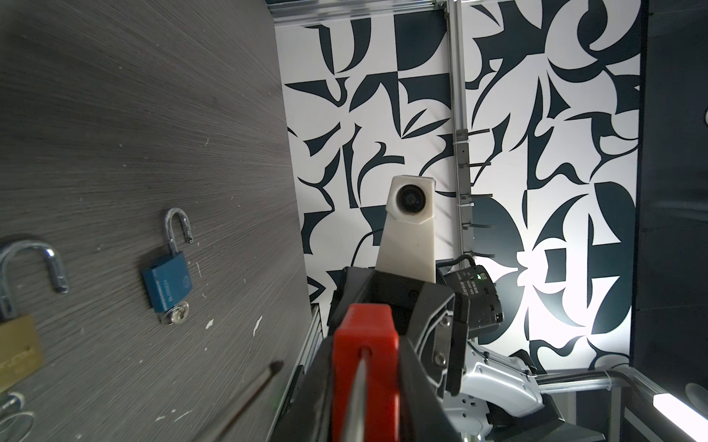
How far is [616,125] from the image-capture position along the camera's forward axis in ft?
2.167

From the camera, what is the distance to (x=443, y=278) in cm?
25.4

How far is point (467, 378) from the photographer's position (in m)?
0.312

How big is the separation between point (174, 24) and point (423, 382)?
1.180ft

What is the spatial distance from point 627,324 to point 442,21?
0.965 m

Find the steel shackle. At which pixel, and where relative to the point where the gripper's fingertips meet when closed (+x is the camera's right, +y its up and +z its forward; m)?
(358, 398), offset (0.000, 0.005, -0.030)

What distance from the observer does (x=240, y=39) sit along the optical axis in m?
0.399

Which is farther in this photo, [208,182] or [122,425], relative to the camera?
[208,182]

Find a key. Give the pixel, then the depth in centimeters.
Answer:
(176, 316), 21.7 centimeters

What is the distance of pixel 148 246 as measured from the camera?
0.201 m

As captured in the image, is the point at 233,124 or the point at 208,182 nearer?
the point at 208,182

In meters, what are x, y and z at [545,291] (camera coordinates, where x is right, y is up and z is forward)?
(0.530, -0.218, 0.719)

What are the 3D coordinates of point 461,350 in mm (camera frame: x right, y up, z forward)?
(69, -91, 172)

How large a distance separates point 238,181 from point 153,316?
7.63 inches

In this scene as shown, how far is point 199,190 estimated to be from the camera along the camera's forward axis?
0.880ft

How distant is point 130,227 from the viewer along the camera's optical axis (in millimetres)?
188

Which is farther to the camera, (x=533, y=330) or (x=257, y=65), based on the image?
(x=533, y=330)

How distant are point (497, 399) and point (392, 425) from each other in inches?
14.55

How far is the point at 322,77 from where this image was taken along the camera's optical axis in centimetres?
65.6
